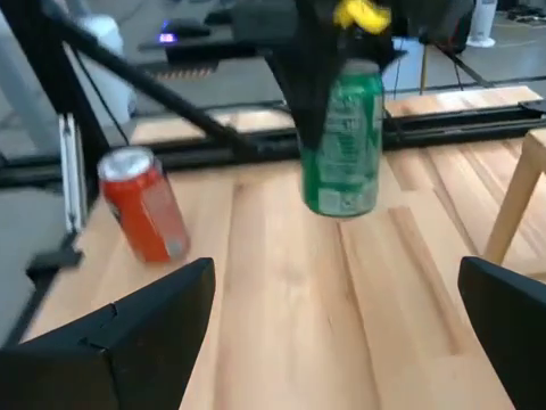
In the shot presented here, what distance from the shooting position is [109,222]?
1.681ft

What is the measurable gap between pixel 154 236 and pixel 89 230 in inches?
5.80

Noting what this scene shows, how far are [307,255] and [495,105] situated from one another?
1.593 feet

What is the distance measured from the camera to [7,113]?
2798mm

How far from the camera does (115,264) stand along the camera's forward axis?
0.452 meters

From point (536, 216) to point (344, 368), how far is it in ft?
1.014

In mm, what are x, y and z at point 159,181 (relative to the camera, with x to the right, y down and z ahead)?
(-115, -24, 389)

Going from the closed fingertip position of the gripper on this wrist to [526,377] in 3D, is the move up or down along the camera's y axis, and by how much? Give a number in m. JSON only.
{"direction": "down", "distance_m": 0.019}

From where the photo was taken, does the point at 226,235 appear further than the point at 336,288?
Yes

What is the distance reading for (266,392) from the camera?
31.4 centimetres

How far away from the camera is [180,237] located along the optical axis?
437 mm

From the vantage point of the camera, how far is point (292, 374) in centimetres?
32.2

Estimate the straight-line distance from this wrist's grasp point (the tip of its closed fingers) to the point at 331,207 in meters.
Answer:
0.204

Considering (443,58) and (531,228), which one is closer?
(531,228)

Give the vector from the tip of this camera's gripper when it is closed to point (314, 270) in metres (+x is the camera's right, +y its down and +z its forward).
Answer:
(0.026, 0.054, 0.299)

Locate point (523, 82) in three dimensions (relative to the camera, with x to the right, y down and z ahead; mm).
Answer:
(1830, -894, 2522)

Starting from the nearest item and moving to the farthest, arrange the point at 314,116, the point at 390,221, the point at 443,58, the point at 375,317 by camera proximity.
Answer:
the point at 314,116 → the point at 375,317 → the point at 390,221 → the point at 443,58

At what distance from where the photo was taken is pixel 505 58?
2856 millimetres

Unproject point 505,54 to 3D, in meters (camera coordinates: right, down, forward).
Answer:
(1.964, -1.274, 2.933)

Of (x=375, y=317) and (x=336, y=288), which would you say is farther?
(x=336, y=288)

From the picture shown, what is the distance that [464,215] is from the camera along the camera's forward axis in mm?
441

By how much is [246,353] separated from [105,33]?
8.469ft

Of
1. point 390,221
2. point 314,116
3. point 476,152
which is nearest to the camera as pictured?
point 314,116

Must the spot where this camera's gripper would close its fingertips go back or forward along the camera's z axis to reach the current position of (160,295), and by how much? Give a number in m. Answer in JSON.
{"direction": "back", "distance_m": 0.027}

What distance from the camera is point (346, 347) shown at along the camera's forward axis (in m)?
0.333

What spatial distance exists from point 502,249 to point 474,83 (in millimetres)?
2758

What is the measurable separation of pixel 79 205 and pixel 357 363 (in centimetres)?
41.3
